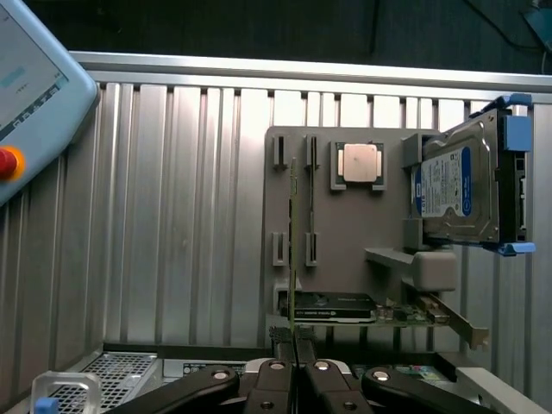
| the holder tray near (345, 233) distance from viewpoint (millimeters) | 392 |
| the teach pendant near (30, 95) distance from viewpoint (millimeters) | 359 |
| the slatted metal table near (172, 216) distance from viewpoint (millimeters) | 394 |
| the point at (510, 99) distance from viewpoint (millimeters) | 242 |
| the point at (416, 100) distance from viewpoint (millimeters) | 409 |
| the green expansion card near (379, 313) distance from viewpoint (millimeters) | 326 |
